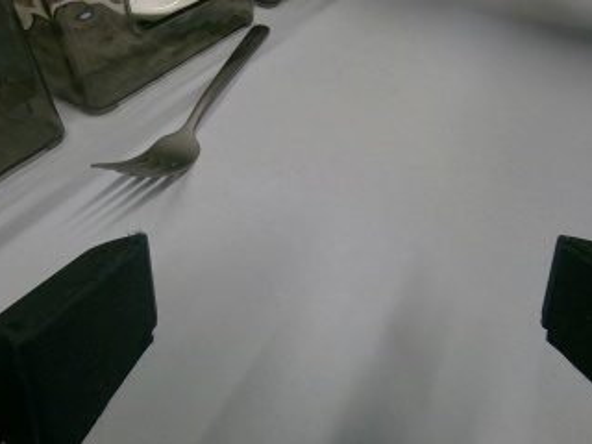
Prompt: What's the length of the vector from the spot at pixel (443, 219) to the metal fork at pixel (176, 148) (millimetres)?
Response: ~132 mm

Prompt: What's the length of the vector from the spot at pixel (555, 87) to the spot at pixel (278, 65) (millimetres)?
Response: ~196 mm

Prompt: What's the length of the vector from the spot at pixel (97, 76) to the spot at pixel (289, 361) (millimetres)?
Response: ~163 mm

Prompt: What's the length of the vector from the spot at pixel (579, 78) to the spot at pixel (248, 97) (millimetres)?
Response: ~248 mm

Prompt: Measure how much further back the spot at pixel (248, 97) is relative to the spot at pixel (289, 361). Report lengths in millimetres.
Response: ~98 mm

